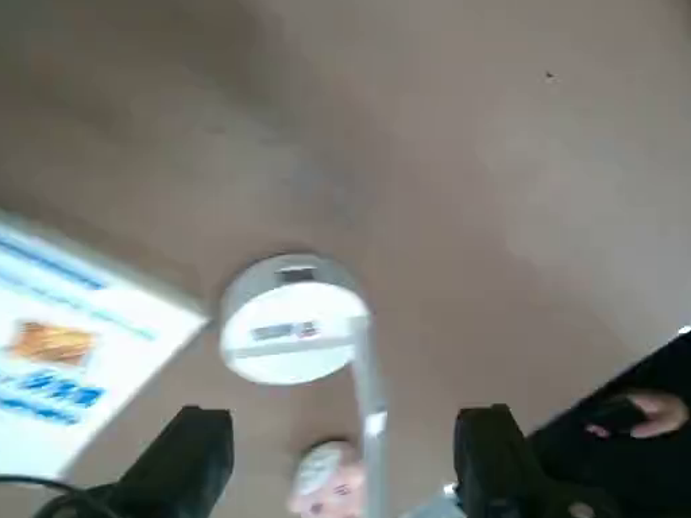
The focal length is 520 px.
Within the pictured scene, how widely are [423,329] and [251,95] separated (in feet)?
0.93

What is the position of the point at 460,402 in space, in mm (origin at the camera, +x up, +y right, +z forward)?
(-169, 136, 608)

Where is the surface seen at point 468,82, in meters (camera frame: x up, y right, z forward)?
(0.123, 0.086, 0.357)

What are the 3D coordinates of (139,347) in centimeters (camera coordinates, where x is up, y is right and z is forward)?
(-6.9, -16.1, 42.2)

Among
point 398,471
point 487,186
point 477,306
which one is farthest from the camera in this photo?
point 398,471

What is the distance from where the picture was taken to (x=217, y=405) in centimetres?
51.1

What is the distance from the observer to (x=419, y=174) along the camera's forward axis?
396 millimetres

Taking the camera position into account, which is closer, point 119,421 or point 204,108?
point 204,108

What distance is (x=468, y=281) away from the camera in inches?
19.00

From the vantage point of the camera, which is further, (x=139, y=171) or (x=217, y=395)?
(x=217, y=395)

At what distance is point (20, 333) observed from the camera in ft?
1.28

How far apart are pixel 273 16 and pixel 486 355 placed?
1.332 ft

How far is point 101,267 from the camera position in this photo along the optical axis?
1.228ft

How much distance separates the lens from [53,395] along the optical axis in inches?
17.20

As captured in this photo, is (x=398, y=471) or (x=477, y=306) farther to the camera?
(x=398, y=471)

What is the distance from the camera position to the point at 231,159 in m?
0.36

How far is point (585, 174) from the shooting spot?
0.43 meters

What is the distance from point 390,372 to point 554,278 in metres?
0.19

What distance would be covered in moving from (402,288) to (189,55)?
258 mm

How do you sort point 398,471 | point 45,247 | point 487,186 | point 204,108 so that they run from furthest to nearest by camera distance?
point 398,471
point 487,186
point 45,247
point 204,108

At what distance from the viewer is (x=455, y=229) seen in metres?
0.44

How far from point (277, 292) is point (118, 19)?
201mm

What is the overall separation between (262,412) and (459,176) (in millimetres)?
309
